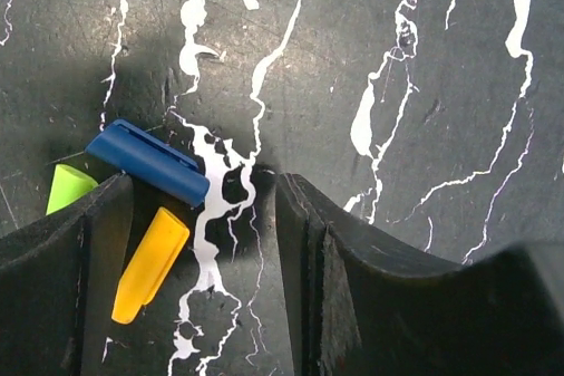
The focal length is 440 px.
Prompt: If my eyes are on the yellow cap at (163, 242) and I'm where the camera is, should I glance left or right to spot the lime green cap at (71, 183)?
Response: left

Prompt: Which piece, left or right, would the lime green cap at (71, 183) land in if the picture were sliced top to bottom at a point between the yellow cap at (163, 242) and the lime green cap at (71, 183)?
Response: left

Prompt: Pushing the blue cap at (123, 145) from its right side in the image, would it travel toward the middle or the edge of the photo?
Response: the edge

